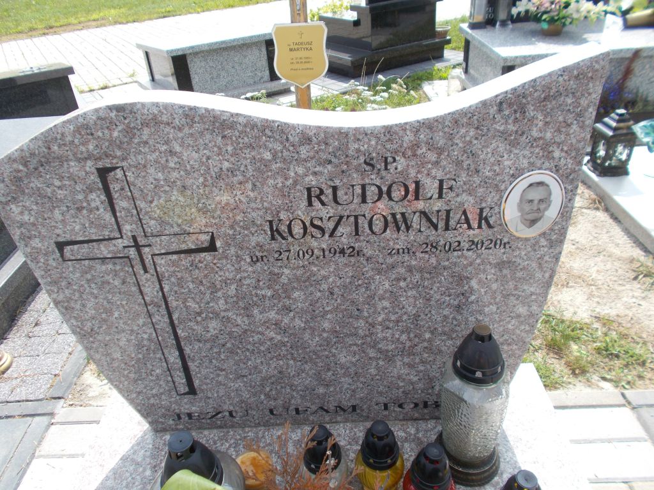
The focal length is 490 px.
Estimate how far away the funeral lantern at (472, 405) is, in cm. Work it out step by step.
Opposite edges: (484, 324), (462, 485)
True span ≈ 29.6 cm
Span in the image = √((484 − 462)² + (485 − 324)²) = 162 px
Depth = focal length × true span ÷ span in the image = 490 × 29.6 ÷ 162 = 89.5 cm
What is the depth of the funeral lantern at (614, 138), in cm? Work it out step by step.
Opposite edges: (620, 108), (606, 177)
True span ≈ 33.4 cm
Span in the image = √((620 − 606)² + (177 − 108)²) = 70 px
Depth = focal length × true span ÷ span in the image = 490 × 33.4 ÷ 70 = 233.8 cm
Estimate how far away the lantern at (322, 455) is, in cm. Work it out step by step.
Opposite edges: (330, 430), (330, 486)
True span ≈ 9.9 cm
Span in the image = 486 − 430 = 56 px
Depth = focal length × true span ÷ span in the image = 490 × 9.9 ÷ 56 = 86.6 cm
